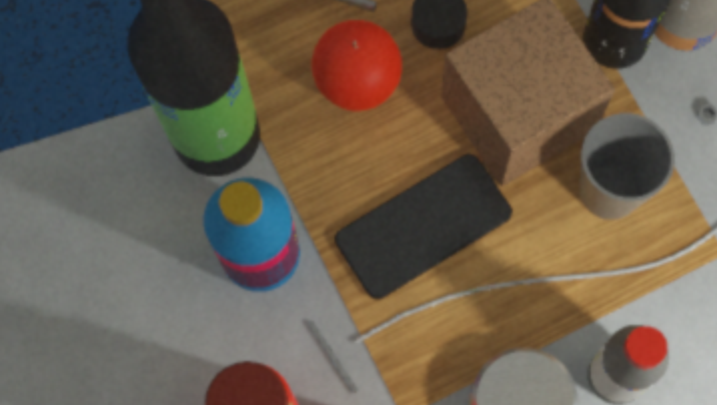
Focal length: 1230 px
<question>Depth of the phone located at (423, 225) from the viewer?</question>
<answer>From the lens, the phone located at (423, 225) is about 1.04 m away.</answer>
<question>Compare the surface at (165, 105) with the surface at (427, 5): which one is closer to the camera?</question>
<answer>Comparing the surface at (165, 105) and the surface at (427, 5), the smaller distance from the camera belongs to the surface at (165, 105).</answer>
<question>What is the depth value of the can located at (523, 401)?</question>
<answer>The camera sees the can located at (523, 401) at a depth of 0.96 m.</answer>
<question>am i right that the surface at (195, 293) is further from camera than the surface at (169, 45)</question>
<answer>Yes.</answer>
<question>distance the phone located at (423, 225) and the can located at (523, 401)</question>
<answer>The can located at (523, 401) lies at a distance from the phone located at (423, 225) of about 0.17 m.</answer>
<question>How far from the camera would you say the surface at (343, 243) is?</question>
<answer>Relative to the camera, the surface at (343, 243) sits at a depth of 1.03 m.</answer>
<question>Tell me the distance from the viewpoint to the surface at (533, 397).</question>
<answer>The surface at (533, 397) is at a depth of 0.96 m.</answer>
